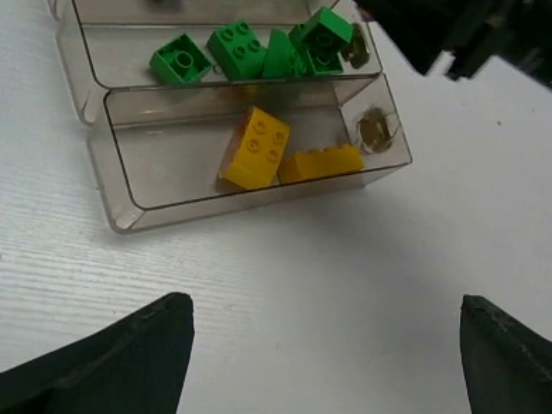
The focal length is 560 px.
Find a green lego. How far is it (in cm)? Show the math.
Location: (233, 44)
Edge pixels: (220, 64), (258, 40)
Size in the image = sqrt((258 - 220)^2 + (64 - 40)^2) = 45 px
True size ≈ 3.7 cm
Distance from the camera = focal length * true size / size in the image = 560 * 3.7 / 45 = 46.0 cm
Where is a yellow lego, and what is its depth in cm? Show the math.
Location: (252, 160)
Edge pixels: (233, 140), (278, 162)
Size in the image = sqrt((278 - 233)^2 + (162 - 140)^2) = 50 px
True size ≈ 3.9 cm
Distance from the camera = focal length * true size / size in the image = 560 * 3.9 / 50 = 43.7 cm
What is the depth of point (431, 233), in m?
0.54
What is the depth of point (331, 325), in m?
0.46
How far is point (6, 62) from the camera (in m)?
0.36
